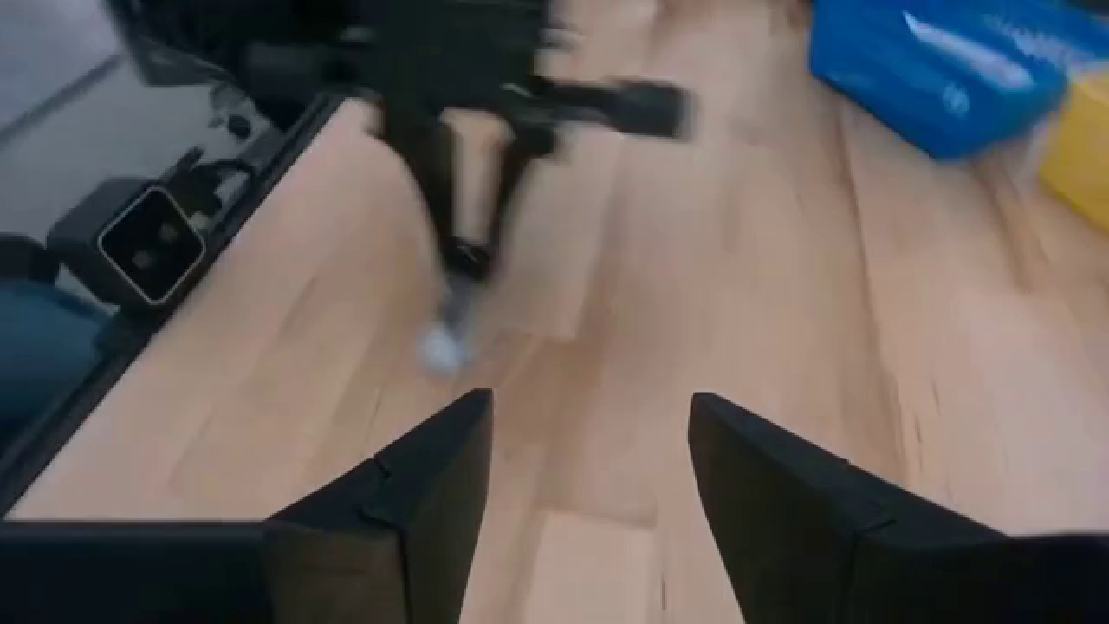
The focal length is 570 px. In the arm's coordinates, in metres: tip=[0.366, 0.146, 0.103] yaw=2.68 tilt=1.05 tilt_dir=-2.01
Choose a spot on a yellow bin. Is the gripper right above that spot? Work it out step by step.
Yellow bin: at (1076, 162)
Spot straight below the gripper: (590, 576)
Error right in the picture ≈ 0.271 m
Error up in the picture ≈ 0.204 m
Picture right, in the arm's axes = (cos(yaw), sin(yaw)) = (cos(2.68), sin(2.68)) = (-0.895, 0.445)
Picture up, in the arm's axes = (-sin(yaw), cos(yaw)) = (-0.445, -0.895)
Move = error right * picture right + error up * picture up = 0.271 * (-0.895, 0.445) + 0.204 * (-0.445, -0.895) = (-0.333, -0.062) m
Target = tip + move = (0.366, 0.146) + (-0.333, -0.062) = (0.033, 0.084) m
Length of the move = sqrt((-0.333)^2 + (-0.062)^2) = 0.339 m
Lined up (within 0.02 m)? 0.339 >= 0.02, so no
